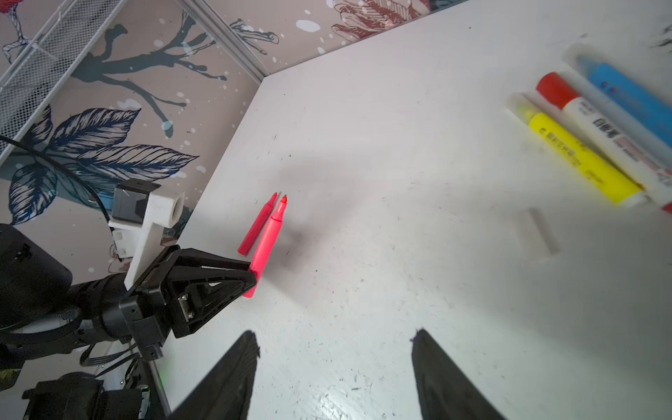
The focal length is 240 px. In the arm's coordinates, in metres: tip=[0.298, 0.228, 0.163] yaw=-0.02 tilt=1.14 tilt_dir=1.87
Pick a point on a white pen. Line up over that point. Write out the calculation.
White pen: pixel (600, 135)
Where the gripper would land: (434, 355)
Error right in the picture ≈ 0.161 m
Error up in the picture ≈ 0.132 m
Picture right, in the arm's axes = (cos(yaw), sin(yaw)) = (cos(-0.02), sin(-0.02)) = (1.000, -0.020)
Picture up, in the arm's axes = (-sin(yaw), cos(yaw)) = (0.020, 1.000)
Move = error right × picture right + error up × picture up = 0.161 × (1.000, -0.020) + 0.132 × (0.020, 1.000) = (0.164, 0.129) m
Goal = tip + move = (0.298, 0.228) + (0.164, 0.129) = (0.462, 0.357) m
Length of the move = √(0.164² + 0.129²) = 0.209 m
Lined up before the move (within 0.02 m)? 0.209 ≥ 0.02, so no
